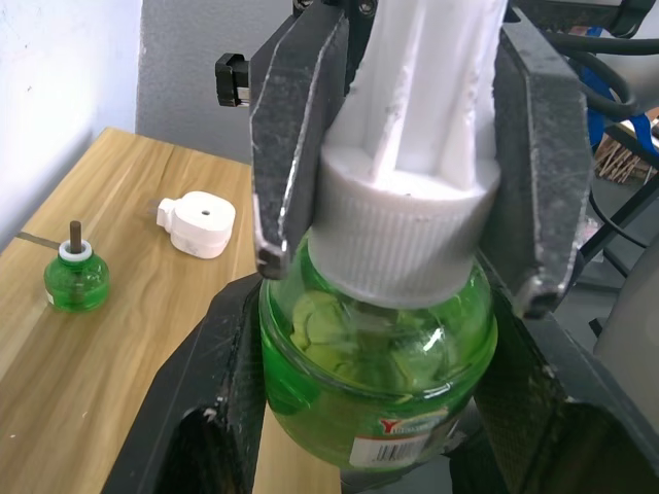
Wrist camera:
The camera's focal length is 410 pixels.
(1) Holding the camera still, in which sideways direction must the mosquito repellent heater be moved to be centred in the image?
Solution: right
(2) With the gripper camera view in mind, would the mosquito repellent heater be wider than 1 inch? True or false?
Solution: True
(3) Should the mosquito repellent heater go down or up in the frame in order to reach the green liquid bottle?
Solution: down
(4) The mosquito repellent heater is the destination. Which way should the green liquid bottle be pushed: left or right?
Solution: left
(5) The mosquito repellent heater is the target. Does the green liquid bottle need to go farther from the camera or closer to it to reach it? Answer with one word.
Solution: farther
